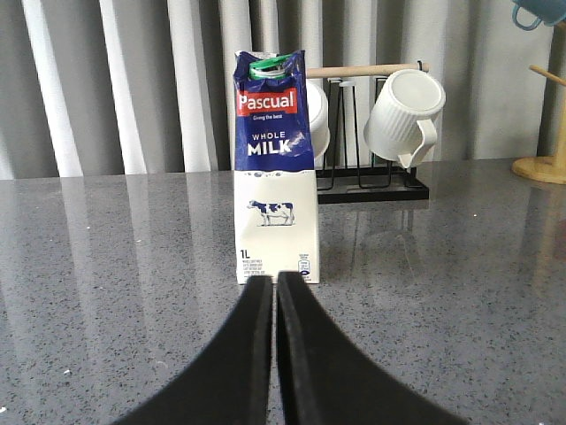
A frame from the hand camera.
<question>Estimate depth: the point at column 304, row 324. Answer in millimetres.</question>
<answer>85 millimetres.</answer>
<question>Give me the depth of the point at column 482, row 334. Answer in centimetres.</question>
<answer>32.0 centimetres.</answer>
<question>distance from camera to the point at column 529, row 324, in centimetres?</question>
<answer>33.0 centimetres.</answer>
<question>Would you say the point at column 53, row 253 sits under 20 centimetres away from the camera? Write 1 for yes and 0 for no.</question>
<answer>0</answer>
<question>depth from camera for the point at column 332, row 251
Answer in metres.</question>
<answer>0.457 metres.</answer>
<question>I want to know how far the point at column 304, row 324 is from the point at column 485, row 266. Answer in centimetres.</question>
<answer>38.3 centimetres.</answer>
